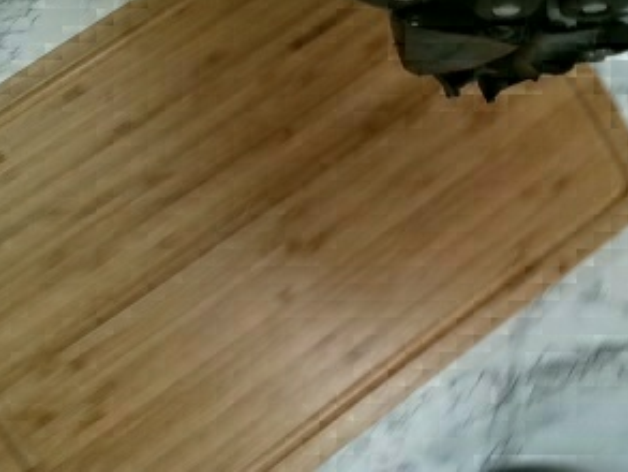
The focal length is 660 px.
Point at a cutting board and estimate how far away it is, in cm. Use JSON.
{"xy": [245, 247], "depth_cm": 39.1}
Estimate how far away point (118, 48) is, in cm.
41.3
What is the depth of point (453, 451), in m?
0.387
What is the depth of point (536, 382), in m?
0.398
